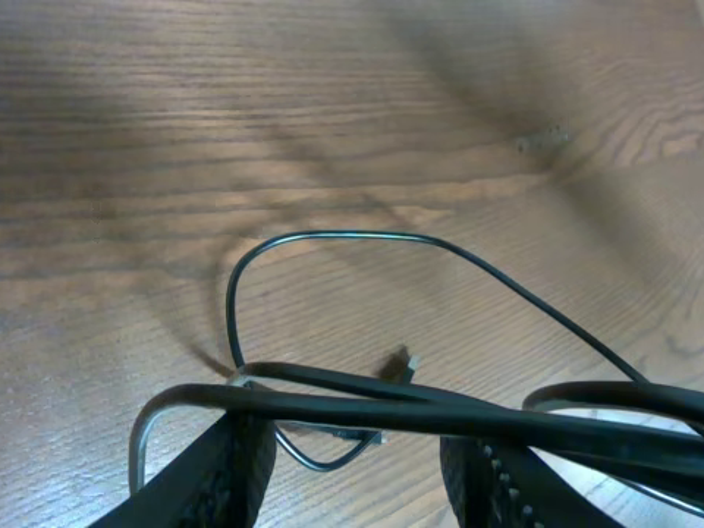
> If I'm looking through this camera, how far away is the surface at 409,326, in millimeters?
Approximately 313 mm.
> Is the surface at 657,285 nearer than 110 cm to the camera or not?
yes
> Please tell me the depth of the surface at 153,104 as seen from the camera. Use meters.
Approximately 0.254 m.
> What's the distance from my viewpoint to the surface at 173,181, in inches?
The depth is 9.9 in.
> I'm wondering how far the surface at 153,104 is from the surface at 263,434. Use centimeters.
roughly 21.9 cm
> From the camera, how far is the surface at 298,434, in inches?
The surface at 298,434 sits about 10.3 in away.
